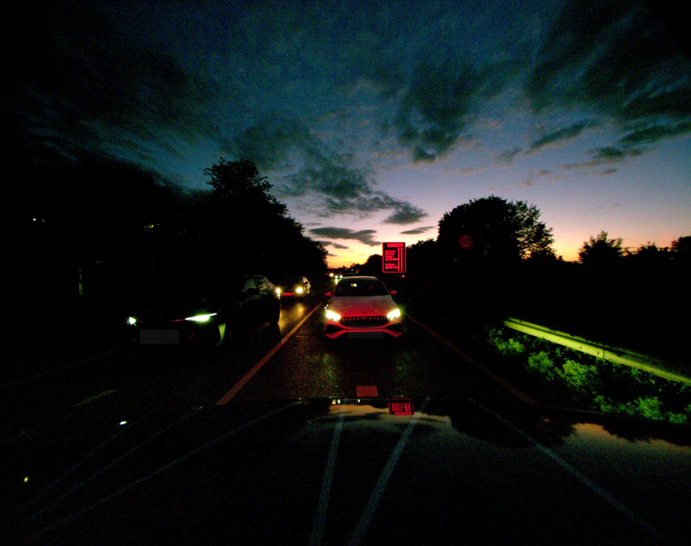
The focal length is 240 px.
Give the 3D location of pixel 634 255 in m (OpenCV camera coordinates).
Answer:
(60.19, -4.31, 50.79)

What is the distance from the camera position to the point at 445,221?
39.3m

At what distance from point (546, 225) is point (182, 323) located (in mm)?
37834

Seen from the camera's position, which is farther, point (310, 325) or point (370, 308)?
point (310, 325)

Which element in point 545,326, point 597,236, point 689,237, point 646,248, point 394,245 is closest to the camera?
point 545,326

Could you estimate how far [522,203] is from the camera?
97.3 feet

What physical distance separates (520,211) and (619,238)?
11.3 m

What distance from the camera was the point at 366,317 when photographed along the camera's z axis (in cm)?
509

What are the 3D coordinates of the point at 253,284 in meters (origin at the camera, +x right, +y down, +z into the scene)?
(-2.57, 0.25, 6.69)

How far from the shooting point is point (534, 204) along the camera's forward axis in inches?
1133

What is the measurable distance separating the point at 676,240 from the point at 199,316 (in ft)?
326

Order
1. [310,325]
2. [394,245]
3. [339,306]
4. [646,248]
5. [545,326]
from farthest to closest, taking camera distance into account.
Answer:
[646,248], [394,245], [310,325], [339,306], [545,326]

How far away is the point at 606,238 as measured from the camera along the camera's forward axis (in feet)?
91.9

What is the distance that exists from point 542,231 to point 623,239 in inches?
323

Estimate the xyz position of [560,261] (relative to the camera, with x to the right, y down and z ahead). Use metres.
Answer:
(52.92, -3.40, 60.13)

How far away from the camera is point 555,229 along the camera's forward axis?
27.9m

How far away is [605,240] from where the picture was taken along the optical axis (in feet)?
97.3

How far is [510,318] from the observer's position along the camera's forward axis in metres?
5.01

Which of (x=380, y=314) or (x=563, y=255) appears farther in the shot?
(x=563, y=255)

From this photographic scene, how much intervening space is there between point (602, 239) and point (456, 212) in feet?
56.0

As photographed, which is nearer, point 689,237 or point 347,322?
point 347,322

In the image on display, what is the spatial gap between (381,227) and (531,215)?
19.9 meters

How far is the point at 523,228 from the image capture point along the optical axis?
2796 centimetres
